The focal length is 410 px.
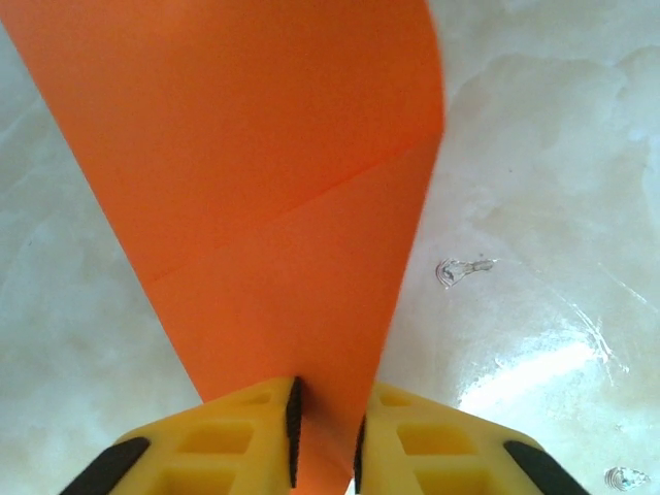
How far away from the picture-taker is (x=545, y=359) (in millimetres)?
107

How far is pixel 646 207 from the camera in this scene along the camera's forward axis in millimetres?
102

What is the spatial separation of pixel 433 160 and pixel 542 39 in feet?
0.133

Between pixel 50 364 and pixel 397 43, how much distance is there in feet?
0.441

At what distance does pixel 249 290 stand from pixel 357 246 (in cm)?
3.1

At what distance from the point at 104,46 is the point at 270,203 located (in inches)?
2.48

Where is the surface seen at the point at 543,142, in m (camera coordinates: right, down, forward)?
(0.056, -0.028, 0.103)

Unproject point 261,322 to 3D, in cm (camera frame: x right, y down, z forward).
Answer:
(-1.6, 1.8, 10.3)

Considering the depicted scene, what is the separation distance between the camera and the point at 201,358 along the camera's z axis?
11.3 cm

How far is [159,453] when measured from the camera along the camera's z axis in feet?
0.198

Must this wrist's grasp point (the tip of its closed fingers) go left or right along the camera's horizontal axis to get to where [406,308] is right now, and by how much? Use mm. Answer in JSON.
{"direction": "right", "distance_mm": 22}

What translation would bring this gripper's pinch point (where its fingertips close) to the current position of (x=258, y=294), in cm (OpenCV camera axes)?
(-1.7, -2.3, 0.9)

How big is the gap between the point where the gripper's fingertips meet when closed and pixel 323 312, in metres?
0.020

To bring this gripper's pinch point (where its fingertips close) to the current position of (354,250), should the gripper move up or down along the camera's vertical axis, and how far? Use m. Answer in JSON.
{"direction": "up", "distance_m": 0.034}

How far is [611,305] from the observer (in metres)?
0.104

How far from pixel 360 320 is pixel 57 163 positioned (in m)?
0.099

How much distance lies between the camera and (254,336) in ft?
0.340

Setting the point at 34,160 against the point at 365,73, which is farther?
the point at 34,160

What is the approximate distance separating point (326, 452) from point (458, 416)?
3.3 centimetres

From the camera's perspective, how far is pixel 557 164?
0.338ft

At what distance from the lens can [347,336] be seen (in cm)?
9.0

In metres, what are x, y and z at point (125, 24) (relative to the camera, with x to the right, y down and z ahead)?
(-0.052, -0.060, 0.106)

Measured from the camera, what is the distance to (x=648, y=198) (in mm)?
101
